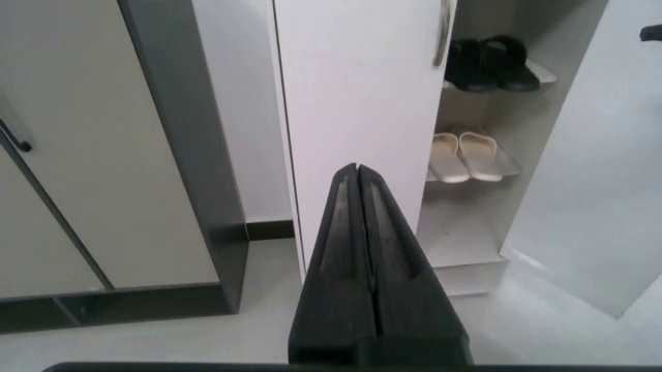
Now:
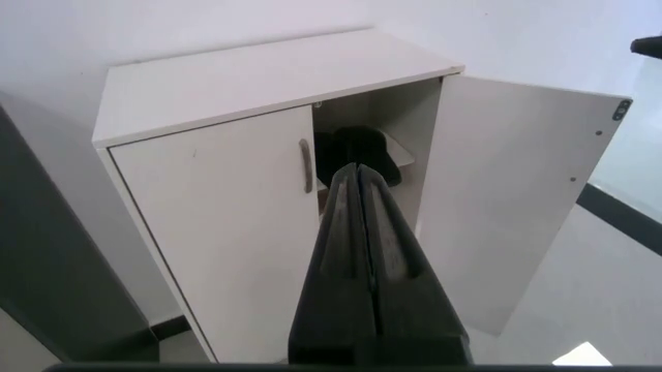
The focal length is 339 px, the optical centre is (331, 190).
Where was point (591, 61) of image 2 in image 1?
out of view
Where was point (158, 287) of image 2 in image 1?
[259, 190]
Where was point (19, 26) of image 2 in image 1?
out of view
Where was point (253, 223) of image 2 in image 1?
[373, 97]
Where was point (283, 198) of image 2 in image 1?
[411, 74]
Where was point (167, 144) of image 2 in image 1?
out of view
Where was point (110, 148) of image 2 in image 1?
out of view
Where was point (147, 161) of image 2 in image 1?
out of view
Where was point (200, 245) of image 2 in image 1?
[317, 106]
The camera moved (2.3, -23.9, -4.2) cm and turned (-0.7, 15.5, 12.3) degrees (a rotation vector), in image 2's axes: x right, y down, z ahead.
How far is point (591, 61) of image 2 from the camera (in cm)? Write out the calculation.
Same point in image 1: out of view, so can't triangulate
Estimated depth: about 131.2 cm
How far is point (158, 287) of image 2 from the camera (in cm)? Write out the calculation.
Same point in image 1: (259, 190)
Lens distortion: small
With the camera's turn undone = (259, 190) rotated by (0.7, -15.5, -12.3) degrees = (157, 213)
Disparity in y = 213 - 287 = -74 px
Pixels from centre = 213 - 190 = 23 px
Depth = (focal length * move down - pixels from centre * move ahead) / disparity = (339 * (-23.9) - 23 * (-4.2)) / (-74) = (-8102.1 - (-96.6)) / (-74) = -8005.5 / (-74) = 108.2 cm
